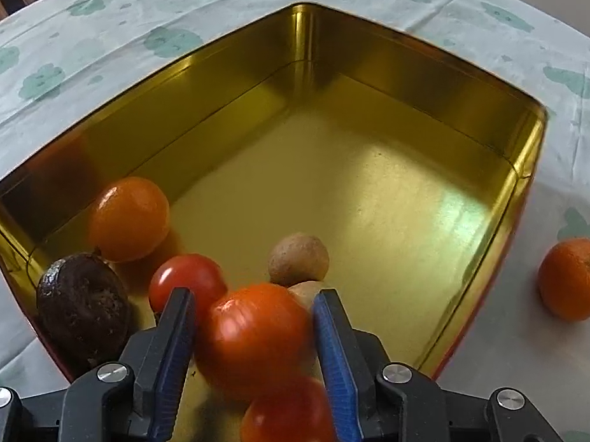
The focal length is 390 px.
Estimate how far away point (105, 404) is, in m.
0.067
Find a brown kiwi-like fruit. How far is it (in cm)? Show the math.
Location: (298, 259)
Edge pixels: (267, 265), (328, 253)
Apparent span = sqrt((328 - 267)^2 + (265 - 253)^2) = 62 px
Physical span ≈ 2.5 cm
Distance = focal length * physical span / apparent span = 390 * 2.5 / 62 = 15.7 cm
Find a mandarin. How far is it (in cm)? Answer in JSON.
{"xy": [253, 338], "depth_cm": 9.5}
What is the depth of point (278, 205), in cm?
19.4
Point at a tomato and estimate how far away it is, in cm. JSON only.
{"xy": [192, 269], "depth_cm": 13.9}
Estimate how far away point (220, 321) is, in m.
0.103
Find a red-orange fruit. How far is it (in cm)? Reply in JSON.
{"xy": [287, 418], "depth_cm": 10.7}
